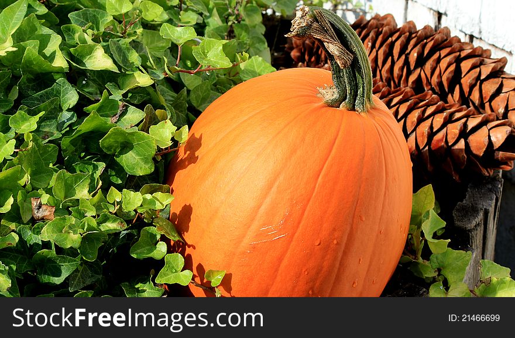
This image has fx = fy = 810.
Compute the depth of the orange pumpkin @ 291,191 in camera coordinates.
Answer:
81.7 cm.
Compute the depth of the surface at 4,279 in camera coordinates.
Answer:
75.2 cm.
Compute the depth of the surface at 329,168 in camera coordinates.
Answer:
82.4 cm.
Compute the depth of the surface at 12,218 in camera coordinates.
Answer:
80.2 cm.
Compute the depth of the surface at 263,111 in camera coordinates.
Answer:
86.5 cm.
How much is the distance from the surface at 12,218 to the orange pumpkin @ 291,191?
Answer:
27.8 cm.
